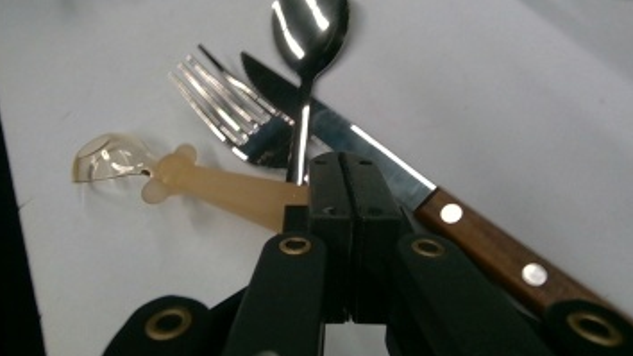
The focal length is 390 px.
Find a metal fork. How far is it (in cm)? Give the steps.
Location: (251, 126)
Edges: (216, 133), (252, 89)
Apparent span = sqrt((252 - 216)^2 + (133 - 89)^2) = 57 px
Actual span: about 2.5 cm
Distance = focal length * actual span / apparent span = 390 * 2.5 / 57 = 17.1 cm
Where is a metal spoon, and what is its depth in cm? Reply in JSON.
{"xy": [310, 20], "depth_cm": 17.3}
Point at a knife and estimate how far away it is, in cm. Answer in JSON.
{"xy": [544, 288], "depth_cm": 10.7}
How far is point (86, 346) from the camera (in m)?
0.134
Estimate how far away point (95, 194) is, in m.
0.162
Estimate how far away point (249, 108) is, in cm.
16.6
